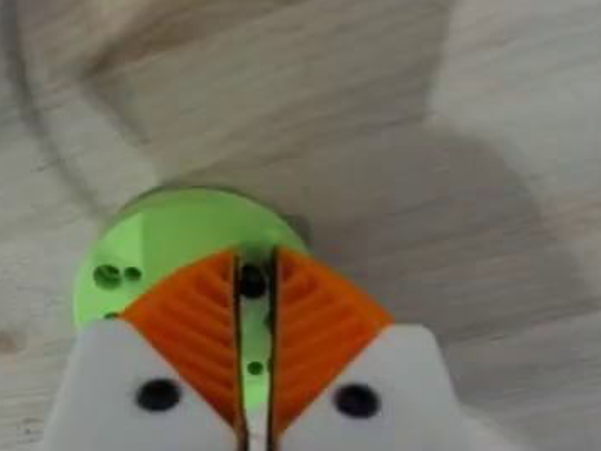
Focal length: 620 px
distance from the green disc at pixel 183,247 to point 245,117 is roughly 5.0 cm
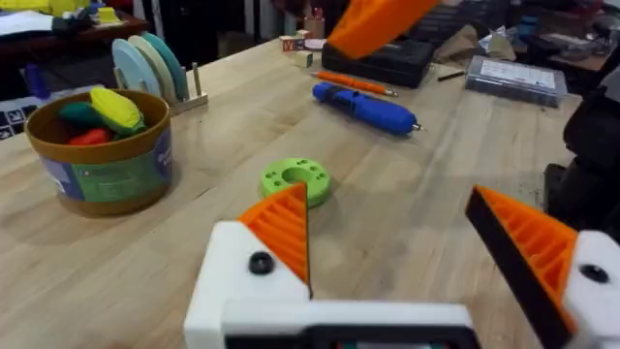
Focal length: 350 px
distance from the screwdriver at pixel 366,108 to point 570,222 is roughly 32.5 cm
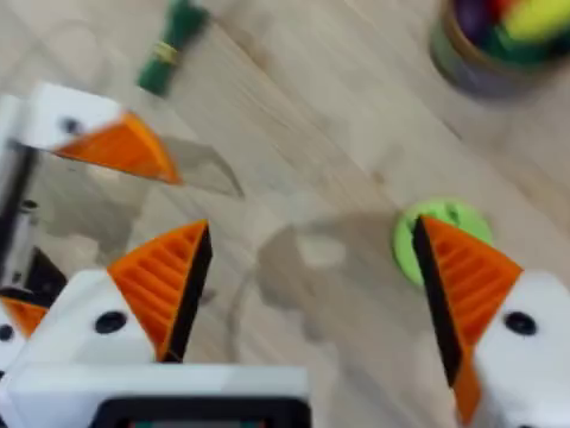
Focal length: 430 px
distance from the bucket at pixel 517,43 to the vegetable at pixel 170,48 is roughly 30.7 cm
